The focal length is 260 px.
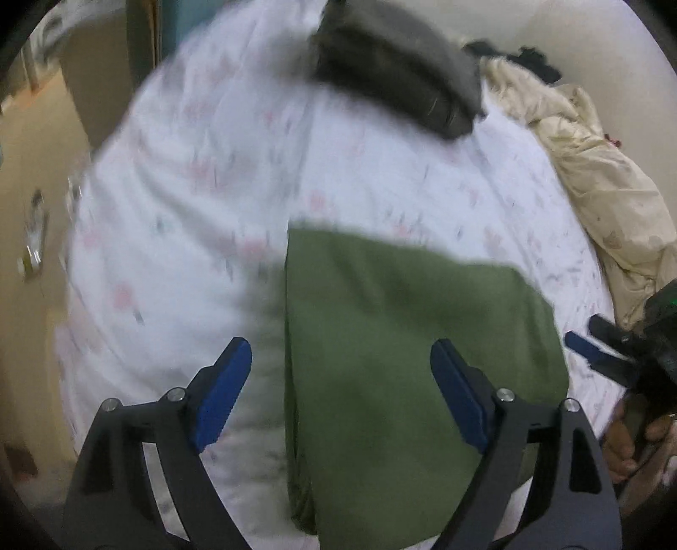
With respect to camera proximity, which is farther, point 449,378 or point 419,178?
point 419,178

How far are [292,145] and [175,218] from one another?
0.135 m

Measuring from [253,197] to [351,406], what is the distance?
0.174 m

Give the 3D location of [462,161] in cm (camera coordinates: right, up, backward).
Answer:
(19.1, 17.1, -34.6)

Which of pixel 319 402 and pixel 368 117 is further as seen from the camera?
pixel 368 117

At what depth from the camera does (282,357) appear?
168 mm

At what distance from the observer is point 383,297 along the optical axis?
18.0 cm

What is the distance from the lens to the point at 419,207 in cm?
27.1

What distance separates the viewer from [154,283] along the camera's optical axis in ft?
0.487

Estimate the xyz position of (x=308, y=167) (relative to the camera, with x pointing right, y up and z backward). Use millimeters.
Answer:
(-29, 100, -234)

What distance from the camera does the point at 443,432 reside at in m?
0.145

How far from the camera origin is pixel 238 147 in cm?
21.4

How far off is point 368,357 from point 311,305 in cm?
4.9

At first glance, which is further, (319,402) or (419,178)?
(419,178)

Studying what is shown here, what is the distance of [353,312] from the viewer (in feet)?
0.564

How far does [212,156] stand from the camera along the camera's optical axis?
0.202 m

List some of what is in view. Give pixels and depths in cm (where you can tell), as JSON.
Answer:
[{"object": "white floral sheet", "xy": [203, 177], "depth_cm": 19.2}, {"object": "cream blanket", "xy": [593, 169]}, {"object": "dark grey folded garment", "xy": [397, 72], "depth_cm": 25.6}, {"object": "small black cloth", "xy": [529, 59]}]

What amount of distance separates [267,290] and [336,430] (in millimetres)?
106
